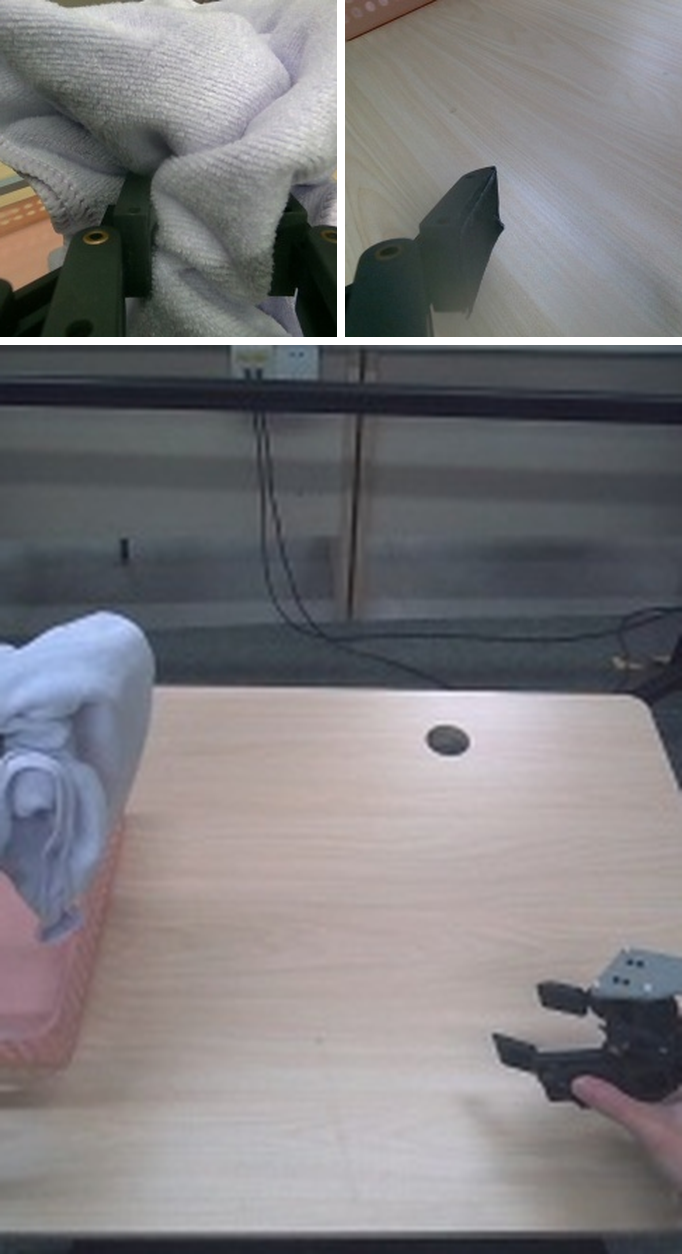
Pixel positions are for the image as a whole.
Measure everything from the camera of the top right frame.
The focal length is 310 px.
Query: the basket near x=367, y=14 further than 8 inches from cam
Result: yes
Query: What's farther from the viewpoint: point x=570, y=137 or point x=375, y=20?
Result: point x=375, y=20
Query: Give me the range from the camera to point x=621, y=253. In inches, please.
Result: 5.5 inches
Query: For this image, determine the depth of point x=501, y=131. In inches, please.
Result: 8.4 inches
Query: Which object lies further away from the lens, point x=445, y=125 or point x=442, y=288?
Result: point x=445, y=125
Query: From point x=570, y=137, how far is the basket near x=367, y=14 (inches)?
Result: 11.7 inches
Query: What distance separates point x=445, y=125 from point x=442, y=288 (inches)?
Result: 6.9 inches
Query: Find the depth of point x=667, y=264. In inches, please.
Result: 5.1 inches
